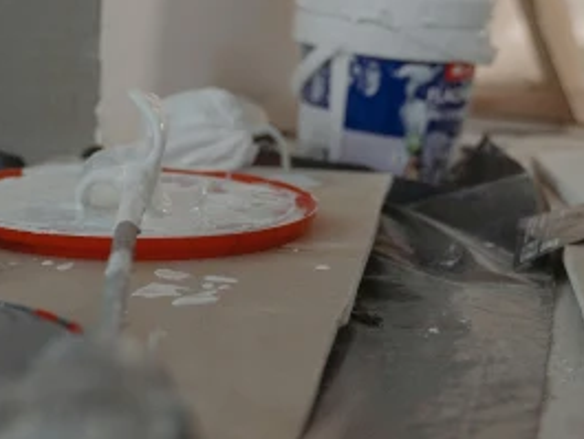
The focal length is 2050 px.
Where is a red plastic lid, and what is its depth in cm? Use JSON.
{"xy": [144, 243], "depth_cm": 152.5}
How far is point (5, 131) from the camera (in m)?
2.005
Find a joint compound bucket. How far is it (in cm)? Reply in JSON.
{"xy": [388, 65], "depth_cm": 194.5}
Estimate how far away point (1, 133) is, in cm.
200.7
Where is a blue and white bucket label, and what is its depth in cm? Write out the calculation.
Pixel: (386, 113)
Edges: (300, 111), (466, 115)
Size in the image = sqrt((466 - 300)^2 + (115 - 111)^2) = 166 px
Real size: about 15.8 cm
Depth = focal length * real size / size in the image = 2050 * 15.8 / 166 = 195.1 cm
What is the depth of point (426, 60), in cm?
194.0
